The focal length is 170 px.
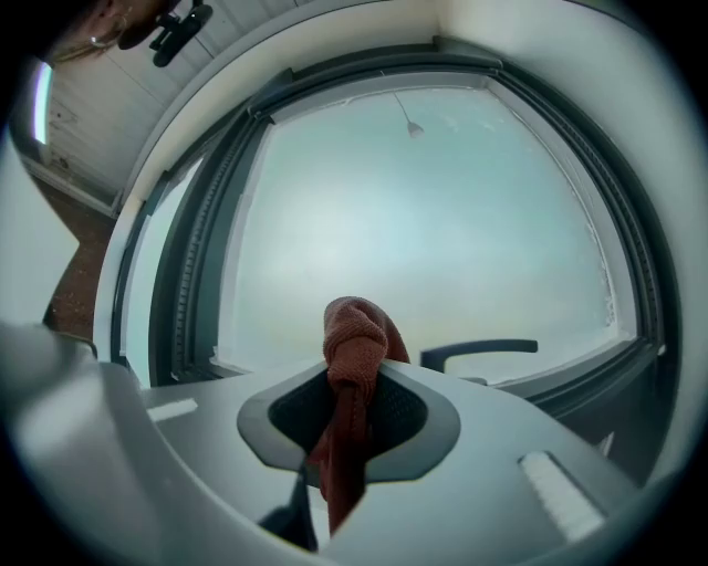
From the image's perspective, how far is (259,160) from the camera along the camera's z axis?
39.6cm

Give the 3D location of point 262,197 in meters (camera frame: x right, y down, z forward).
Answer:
(-0.214, -0.187, 0.337)

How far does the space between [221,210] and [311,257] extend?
0.27 metres

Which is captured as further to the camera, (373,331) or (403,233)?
(403,233)

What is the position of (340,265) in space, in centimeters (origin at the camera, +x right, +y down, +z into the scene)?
(-2.1, -1.7, 24.0)

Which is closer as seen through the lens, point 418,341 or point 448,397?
point 448,397

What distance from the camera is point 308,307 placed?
23.7cm

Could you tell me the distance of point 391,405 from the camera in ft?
0.24

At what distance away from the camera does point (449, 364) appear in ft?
0.56

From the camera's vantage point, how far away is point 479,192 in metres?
0.21

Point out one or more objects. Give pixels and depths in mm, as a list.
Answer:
- handle (487, 347): 131 mm
- cloth (351, 342): 85 mm

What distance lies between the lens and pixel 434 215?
0.726 feet

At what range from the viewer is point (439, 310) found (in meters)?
0.19

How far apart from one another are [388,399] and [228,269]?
0.38 meters

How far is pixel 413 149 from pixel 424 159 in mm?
36

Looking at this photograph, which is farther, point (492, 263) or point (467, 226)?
point (467, 226)

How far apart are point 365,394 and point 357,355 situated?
0.074ft

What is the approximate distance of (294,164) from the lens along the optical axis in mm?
339
